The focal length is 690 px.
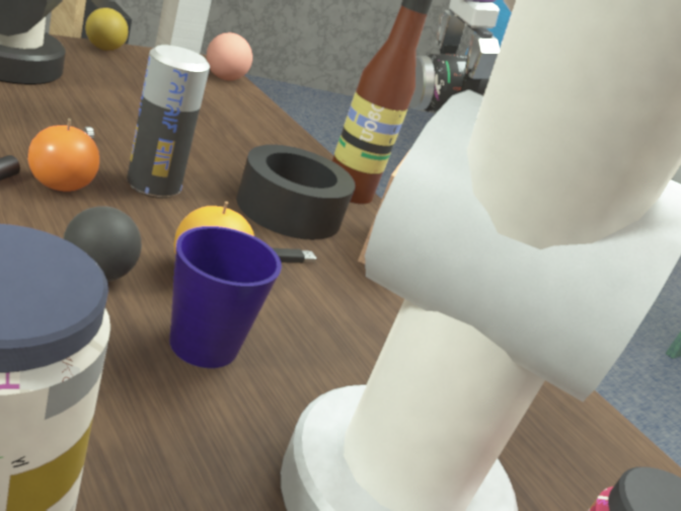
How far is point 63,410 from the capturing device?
25.6 centimetres

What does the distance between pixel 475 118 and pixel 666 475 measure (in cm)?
21.4

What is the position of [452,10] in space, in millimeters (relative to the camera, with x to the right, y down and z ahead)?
(137, -300, 860)

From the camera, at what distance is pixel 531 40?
0.243 m

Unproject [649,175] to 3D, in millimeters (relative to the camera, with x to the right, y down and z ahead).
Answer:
(113, -29, 260)

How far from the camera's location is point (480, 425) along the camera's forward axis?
345 millimetres

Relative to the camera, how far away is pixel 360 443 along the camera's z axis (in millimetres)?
384

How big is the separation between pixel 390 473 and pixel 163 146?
0.384 m

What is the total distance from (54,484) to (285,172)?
19.71 inches

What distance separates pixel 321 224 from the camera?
0.680 m

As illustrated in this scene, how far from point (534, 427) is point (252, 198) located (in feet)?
1.077

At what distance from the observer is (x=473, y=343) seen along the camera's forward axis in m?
0.323

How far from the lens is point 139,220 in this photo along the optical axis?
2.011 feet

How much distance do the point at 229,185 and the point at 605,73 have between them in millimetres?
541

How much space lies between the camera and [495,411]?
341mm

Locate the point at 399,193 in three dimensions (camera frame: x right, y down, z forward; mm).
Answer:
(26, -27, 306)

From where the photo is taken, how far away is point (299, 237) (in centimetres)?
67.8
